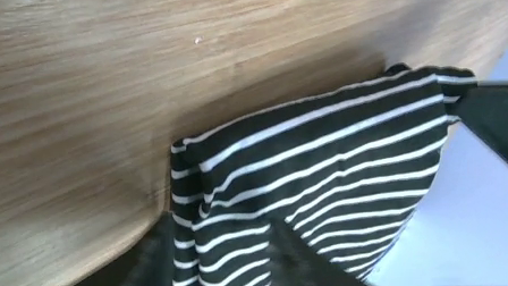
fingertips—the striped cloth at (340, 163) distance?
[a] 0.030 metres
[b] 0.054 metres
b
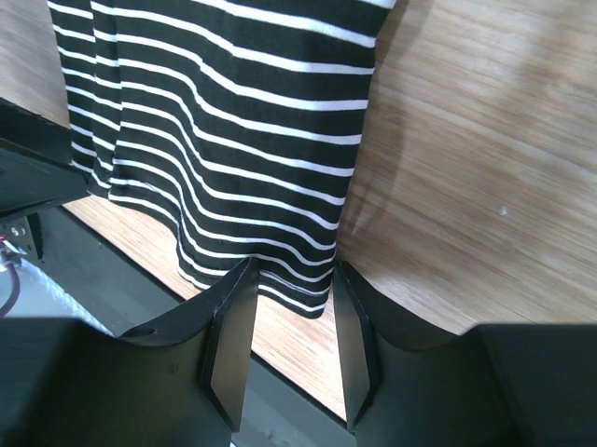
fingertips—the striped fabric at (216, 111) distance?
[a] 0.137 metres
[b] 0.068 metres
b
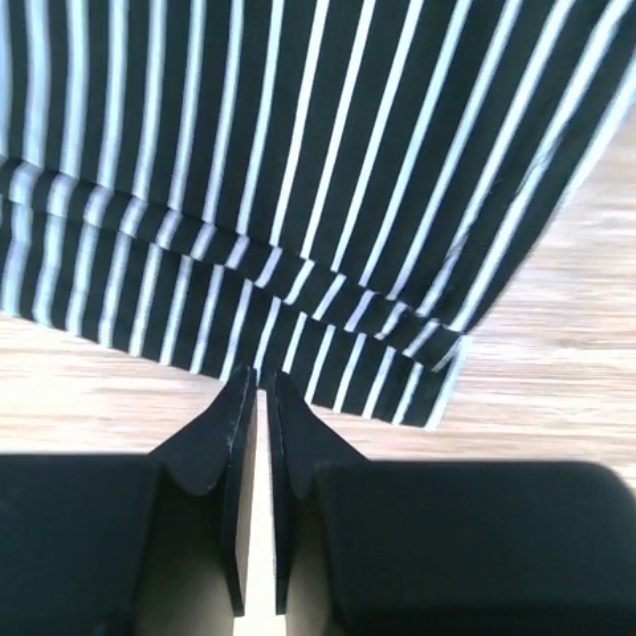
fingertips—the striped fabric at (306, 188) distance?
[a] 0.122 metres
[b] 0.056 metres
b
